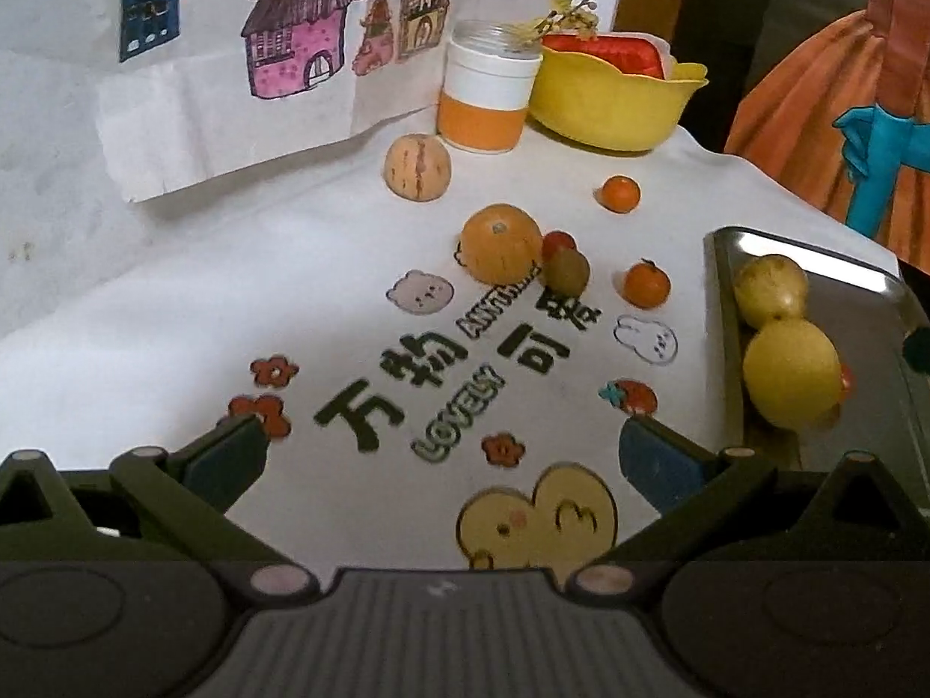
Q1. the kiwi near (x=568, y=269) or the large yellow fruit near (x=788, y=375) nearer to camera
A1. The large yellow fruit

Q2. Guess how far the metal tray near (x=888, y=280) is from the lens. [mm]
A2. Around 369 mm

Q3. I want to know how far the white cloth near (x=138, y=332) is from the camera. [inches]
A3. Around 9.5 in

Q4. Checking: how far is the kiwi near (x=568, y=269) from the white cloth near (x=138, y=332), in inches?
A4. Around 9.3 in

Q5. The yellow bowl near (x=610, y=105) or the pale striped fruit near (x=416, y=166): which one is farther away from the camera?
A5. The yellow bowl

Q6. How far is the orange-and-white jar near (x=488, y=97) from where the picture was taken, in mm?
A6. Around 448 mm

